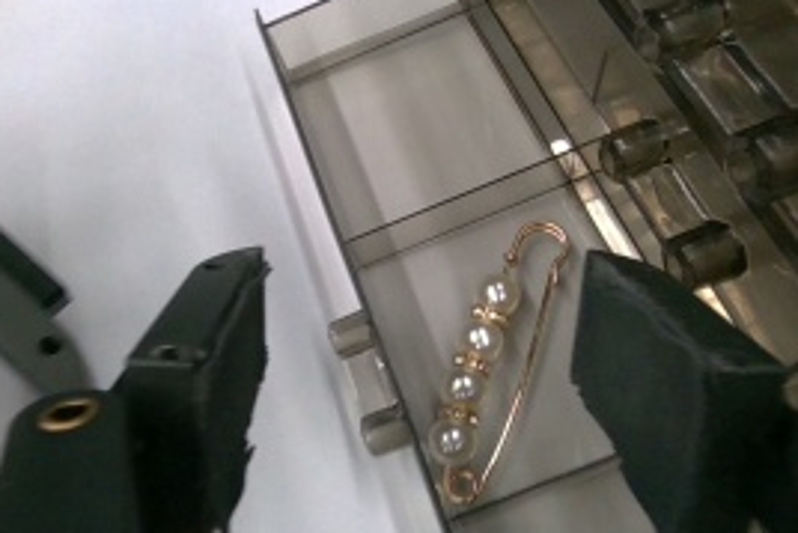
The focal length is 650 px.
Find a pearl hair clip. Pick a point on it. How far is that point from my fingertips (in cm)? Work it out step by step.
Where the fingertips would meet: pixel (407, 284), depth ≈ 11.2 cm
Pearl hair clip: pixel (451, 436), depth ≈ 16.4 cm
Forward = object depth − fingertip depth = 16.4 − 11.2 = 5.2 cm
Right of the fingertips ≈ 1.5 cm
Down from the fingertips ≈ 4.1 cm
Straight-line distance = √(forward² + right² + down²) = √(5.2² + 1.5² + 4.1²) = 6.8 cm
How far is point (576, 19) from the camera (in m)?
0.15
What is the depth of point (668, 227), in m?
0.13
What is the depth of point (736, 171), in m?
0.09
